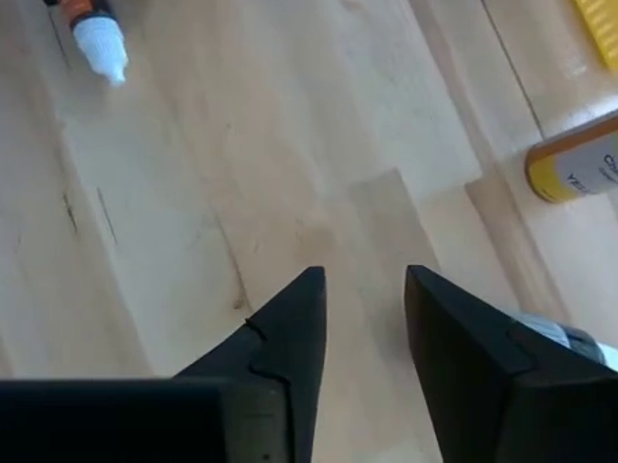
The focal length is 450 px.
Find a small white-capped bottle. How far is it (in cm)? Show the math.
Pixel: (98, 35)
Edges: (74, 33), (113, 16)
Span in the image = √((113 - 74)² + (33 - 16)²) = 43 px
Actual span ≈ 1.6 cm
Distance = focal length · actual span / span in the image = 450 · 1.6 / 43 = 16.7 cm
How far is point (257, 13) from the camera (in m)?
0.212
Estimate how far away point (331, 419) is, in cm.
19.0
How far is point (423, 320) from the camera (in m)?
0.090
